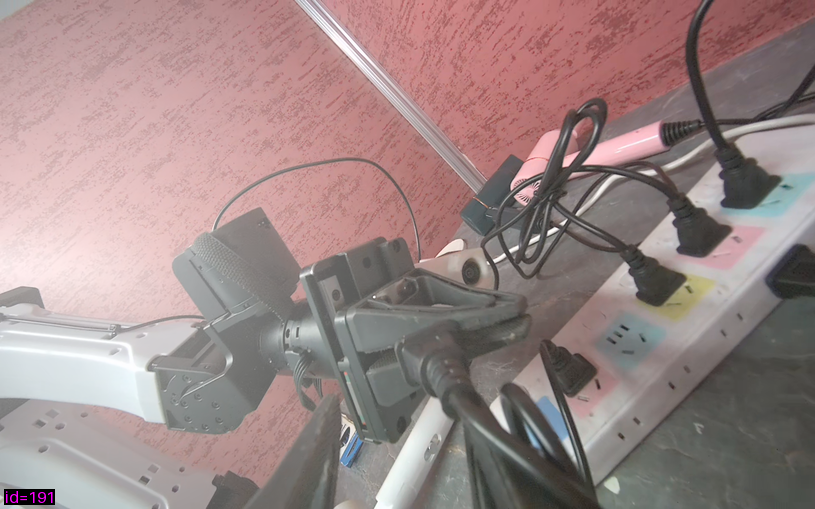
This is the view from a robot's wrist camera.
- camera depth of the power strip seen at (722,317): 6.7 inches
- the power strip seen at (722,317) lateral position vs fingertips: 7.5 inches right
